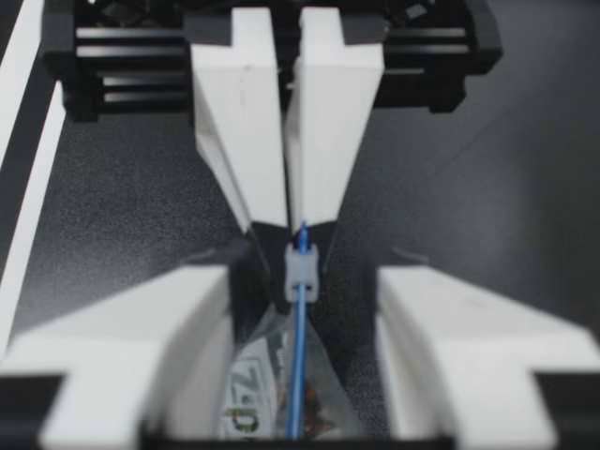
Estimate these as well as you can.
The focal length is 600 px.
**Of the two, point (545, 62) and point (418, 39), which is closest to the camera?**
point (418, 39)

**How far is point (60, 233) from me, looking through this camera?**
30.8 centimeters

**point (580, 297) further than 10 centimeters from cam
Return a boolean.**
true

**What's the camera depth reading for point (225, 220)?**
32.0 centimeters

